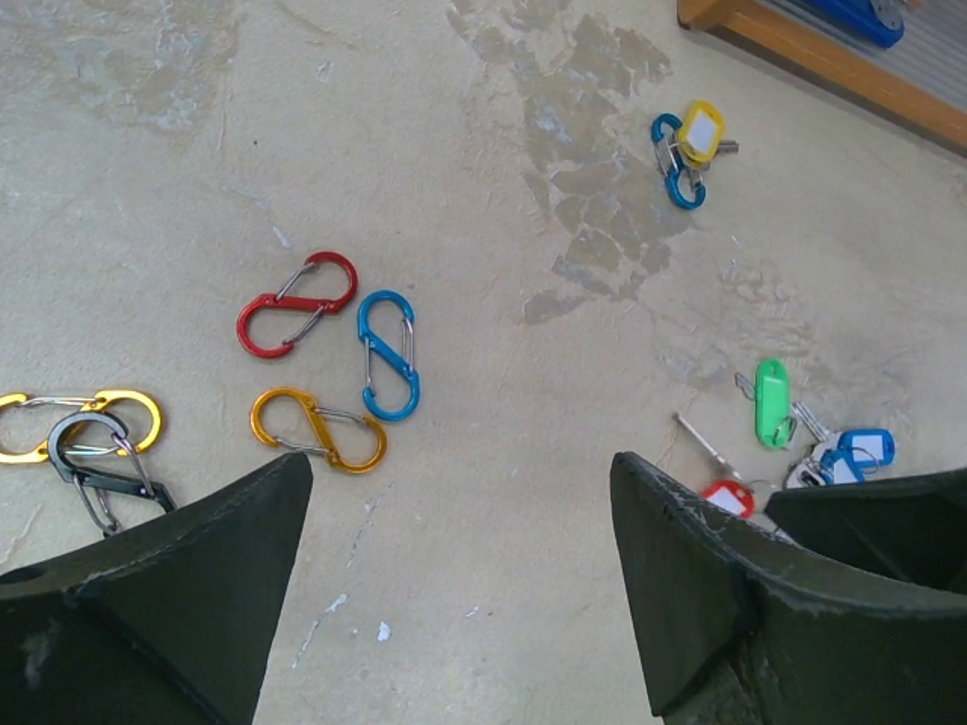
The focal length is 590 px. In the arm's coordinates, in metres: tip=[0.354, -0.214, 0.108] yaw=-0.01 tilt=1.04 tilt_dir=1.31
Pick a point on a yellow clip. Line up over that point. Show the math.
Yellow clip: at (313, 411)
Going straight down, the gripper lands at: (379, 464)
Offset right in the image ≈ -0.026 m
Offset up in the image ≈ 0.020 m
Image right, in the arm's axes = (cos(yaw), sin(yaw)) = (cos(-0.01), sin(-0.01)) = (1.000, -0.010)
Image up, in the arm's axes = (-sin(yaw), cos(yaw)) = (0.010, 1.000)
Move = offset right · image right + offset up · image up = -0.026 · (1.000, -0.010) + 0.020 · (0.010, 1.000) = (-0.026, 0.020) m
New position = tip + move = (0.354, -0.214) + (-0.026, 0.020) = (0.328, -0.194) m
Length of the move = √((-0.026)² + 0.020²) = 0.033 m
Lined up before the move (within 0.02 m)? 0.033 ≥ 0.02, so no
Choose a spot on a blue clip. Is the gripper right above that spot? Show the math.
Blue clip: at (401, 363)
Going straight down, the gripper lands at: (379, 464)
Offset right in the image ≈ 0.007 m
Offset up in the image ≈ 0.039 m
Image right, in the arm's axes = (cos(yaw), sin(yaw)) = (cos(-0.01), sin(-0.01)) = (1.000, -0.010)
Image up, in the arm's axes = (-sin(yaw), cos(yaw)) = (0.010, 1.000)
Move = offset right · image right + offset up · image up = 0.007 · (1.000, -0.010) + 0.039 · (0.010, 1.000) = (0.007, 0.039) m
New position = tip + move = (0.354, -0.214) + (0.007, 0.039) = (0.361, -0.175) m
Length of the move = √(0.007² + 0.039²) = 0.040 m
Lined up (within 0.02 m)? 0.040 ≥ 0.02, so no
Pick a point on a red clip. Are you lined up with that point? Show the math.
Red clip: at (269, 301)
Going straight down, the gripper lands at: (379, 464)
Offset right in the image ≈ -0.044 m
Offset up in the image ≈ 0.060 m
Image right, in the arm's axes = (cos(yaw), sin(yaw)) = (cos(-0.01), sin(-0.01)) = (1.000, -0.010)
Image up, in the arm's axes = (-sin(yaw), cos(yaw)) = (0.010, 1.000)
Move = offset right · image right + offset up · image up = -0.044 · (1.000, -0.010) + 0.060 · (0.010, 1.000) = (-0.043, 0.060) m
New position = tip + move = (0.354, -0.214) + (-0.043, 0.060) = (0.311, -0.154) m
Length of the move = √((-0.043)² + 0.060²) = 0.074 m
Lined up (within 0.02 m)? 0.074 ≥ 0.02, so no
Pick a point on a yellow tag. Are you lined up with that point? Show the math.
Yellow tag: at (703, 127)
Going straight down, the gripper lands at: (379, 464)
Offset right in the image ≈ 0.163 m
Offset up in the image ≈ 0.175 m
Image right, in the arm's axes = (cos(yaw), sin(yaw)) = (cos(-0.01), sin(-0.01)) = (1.000, -0.010)
Image up, in the arm's axes = (-sin(yaw), cos(yaw)) = (0.010, 1.000)
Move = offset right · image right + offset up · image up = 0.163 · (1.000, -0.010) + 0.175 · (0.010, 1.000) = (0.165, 0.173) m
New position = tip + move = (0.354, -0.214) + (0.165, 0.173) = (0.519, -0.041) m
Length of the move = √(0.165² + 0.173²) = 0.239 m
Lined up (within 0.02 m)? 0.239 ≥ 0.02, so no
